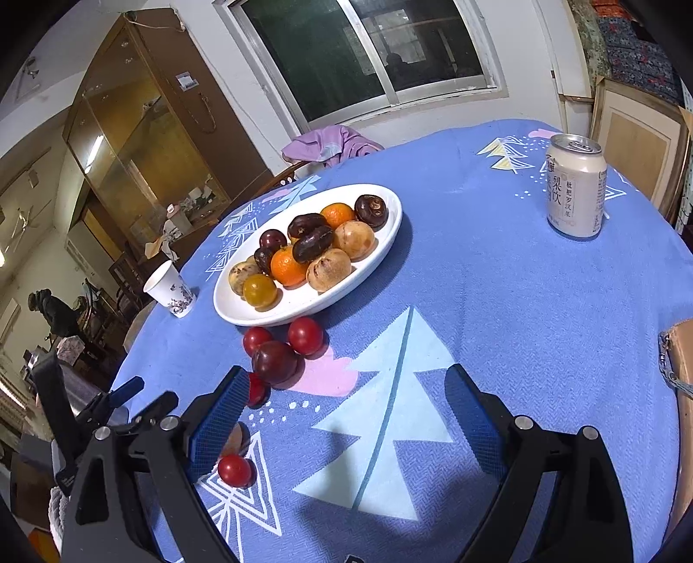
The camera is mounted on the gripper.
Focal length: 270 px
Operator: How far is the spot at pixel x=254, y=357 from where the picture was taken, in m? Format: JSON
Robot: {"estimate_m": 0.21}
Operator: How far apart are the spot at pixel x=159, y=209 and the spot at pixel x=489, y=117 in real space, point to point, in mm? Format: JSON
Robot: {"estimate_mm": 2195}
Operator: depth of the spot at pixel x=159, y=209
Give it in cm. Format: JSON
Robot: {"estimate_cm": 155}
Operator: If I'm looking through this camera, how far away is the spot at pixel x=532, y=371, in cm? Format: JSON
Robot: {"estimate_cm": 14}
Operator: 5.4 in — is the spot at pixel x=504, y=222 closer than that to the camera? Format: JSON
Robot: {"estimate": false}
